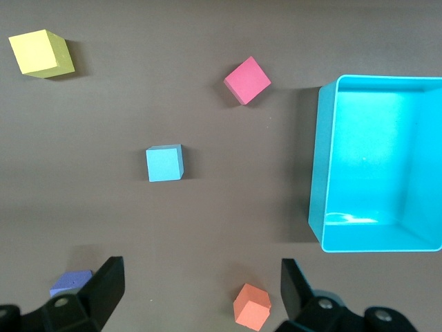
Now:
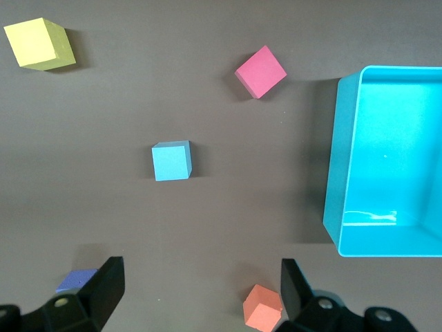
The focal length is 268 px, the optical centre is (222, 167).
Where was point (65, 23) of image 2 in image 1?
[65, 34]
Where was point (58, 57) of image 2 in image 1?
[58, 66]
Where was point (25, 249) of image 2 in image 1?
[20, 250]
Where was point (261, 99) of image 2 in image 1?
[248, 106]
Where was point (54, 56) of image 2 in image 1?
[55, 64]
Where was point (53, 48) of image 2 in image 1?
[54, 57]
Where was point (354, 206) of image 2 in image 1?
[337, 206]
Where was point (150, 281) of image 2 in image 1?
[142, 281]
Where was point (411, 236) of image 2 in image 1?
[389, 234]
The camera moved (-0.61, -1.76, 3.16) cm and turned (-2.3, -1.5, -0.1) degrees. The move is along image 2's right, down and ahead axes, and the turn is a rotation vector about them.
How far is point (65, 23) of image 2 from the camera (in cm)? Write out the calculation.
In image 1: (65, 34)
Lens distortion: small
Corrected for the turn = (65, 34) rotated by (2.3, 1.5, 0.1) degrees = (71, 22)
Parallax in x = 71 - 65 = 6 px, too small to triangulate
Depth by eye ≈ 46.4 cm
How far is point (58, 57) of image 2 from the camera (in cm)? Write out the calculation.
In image 1: (58, 66)
Lens distortion: small
Corrected for the turn = (58, 66) rotated by (2.3, 1.5, 0.1) degrees = (65, 55)
Parallax in x = 65 - 58 = 7 px, too small to triangulate
Depth by eye ≈ 42.9 cm
